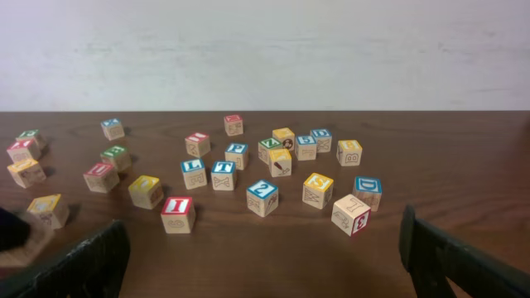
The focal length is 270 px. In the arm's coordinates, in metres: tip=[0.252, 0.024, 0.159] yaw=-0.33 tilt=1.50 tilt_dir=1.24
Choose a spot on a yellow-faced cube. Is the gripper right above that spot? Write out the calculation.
Yellow-faced cube: at (317, 193)
Where the gripper would land: below the picture
Gap right in the picture ≈ 0.061 m
Gap up in the picture ≈ 0.204 m
Picture right, in the arm's axes = (cos(yaw), sin(yaw)) = (cos(-0.33), sin(-0.33)) = (0.946, -0.324)
Picture up, in the arm's axes = (-sin(yaw), cos(yaw)) = (0.324, 0.946)
Move = gap right * picture right + gap up * picture up = 0.061 * (0.946, -0.324) + 0.204 * (0.324, 0.946) = (0.124, 0.173) m
Goal = tip + move = (0.252, 0.024) + (0.124, 0.173) = (0.376, 0.197) m
Distance to move = sqrt(0.124^2 + 0.173^2) = 0.213 m
Lined up (within 0.02 m)? 0.213 >= 0.02, so no
